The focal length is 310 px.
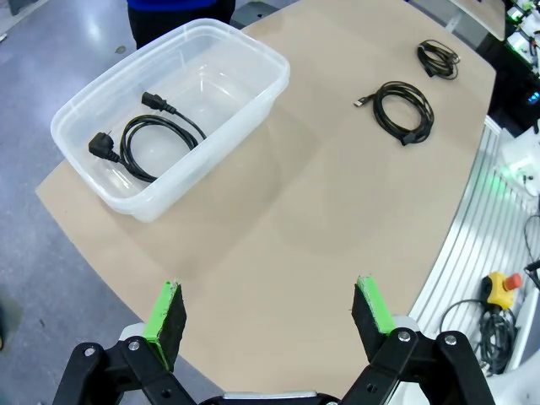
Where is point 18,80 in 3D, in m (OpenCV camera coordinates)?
(-1.803, -0.921, 1.519)

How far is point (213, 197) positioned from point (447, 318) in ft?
1.893

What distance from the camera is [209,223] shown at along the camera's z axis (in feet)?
1.450

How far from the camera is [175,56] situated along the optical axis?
46.5 cm

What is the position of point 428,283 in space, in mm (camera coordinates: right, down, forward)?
(359, 169, 613)

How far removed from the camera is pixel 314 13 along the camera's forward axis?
0.689 metres

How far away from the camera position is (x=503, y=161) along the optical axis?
790 millimetres

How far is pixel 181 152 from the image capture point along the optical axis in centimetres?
46.8

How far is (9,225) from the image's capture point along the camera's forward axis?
1.184 metres

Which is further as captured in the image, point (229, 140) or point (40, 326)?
point (40, 326)

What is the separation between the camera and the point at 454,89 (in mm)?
671

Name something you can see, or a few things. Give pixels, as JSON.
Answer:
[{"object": "clear plastic box", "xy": [254, 51]}]

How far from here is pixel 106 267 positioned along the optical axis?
1.288 feet

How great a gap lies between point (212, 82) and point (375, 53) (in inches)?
16.58

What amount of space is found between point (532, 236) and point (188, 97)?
3.488 feet

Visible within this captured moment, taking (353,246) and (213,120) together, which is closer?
(353,246)

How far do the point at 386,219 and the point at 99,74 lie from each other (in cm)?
190.4

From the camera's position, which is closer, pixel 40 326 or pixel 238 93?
pixel 238 93
